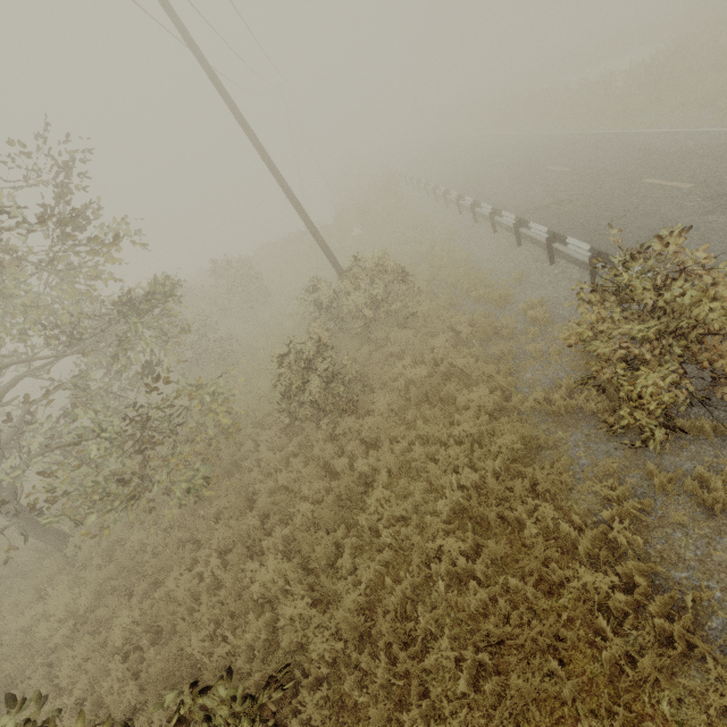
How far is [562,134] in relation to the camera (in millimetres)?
19969

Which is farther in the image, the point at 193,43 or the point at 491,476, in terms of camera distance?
the point at 193,43

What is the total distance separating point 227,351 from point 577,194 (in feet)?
47.9

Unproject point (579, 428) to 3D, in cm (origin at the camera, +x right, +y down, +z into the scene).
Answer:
(377, 114, 633)

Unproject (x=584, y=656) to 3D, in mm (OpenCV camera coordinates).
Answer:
(2602, 3445, 4281)

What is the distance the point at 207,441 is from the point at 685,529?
839 cm

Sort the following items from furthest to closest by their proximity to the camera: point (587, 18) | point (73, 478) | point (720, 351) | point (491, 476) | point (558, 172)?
point (587, 18), point (558, 172), point (73, 478), point (491, 476), point (720, 351)

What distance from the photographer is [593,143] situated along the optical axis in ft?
54.3

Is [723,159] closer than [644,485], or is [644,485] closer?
[644,485]

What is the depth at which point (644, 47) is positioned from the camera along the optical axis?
32.2m

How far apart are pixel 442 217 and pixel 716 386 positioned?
15053 millimetres

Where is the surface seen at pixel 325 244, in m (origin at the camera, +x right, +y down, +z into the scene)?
(-1.30, -4.05, 12.41)

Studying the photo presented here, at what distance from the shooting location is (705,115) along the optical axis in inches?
560

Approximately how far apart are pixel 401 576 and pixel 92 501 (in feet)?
19.9

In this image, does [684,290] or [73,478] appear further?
[73,478]

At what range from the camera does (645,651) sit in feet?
13.4

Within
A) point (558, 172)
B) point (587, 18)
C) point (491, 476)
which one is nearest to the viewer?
point (491, 476)

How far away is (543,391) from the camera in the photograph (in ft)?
23.9

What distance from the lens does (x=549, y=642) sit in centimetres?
410

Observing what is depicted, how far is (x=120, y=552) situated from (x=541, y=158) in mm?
22605

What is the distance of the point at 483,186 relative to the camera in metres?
18.6

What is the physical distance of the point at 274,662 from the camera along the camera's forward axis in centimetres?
546

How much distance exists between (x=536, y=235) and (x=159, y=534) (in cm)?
1380
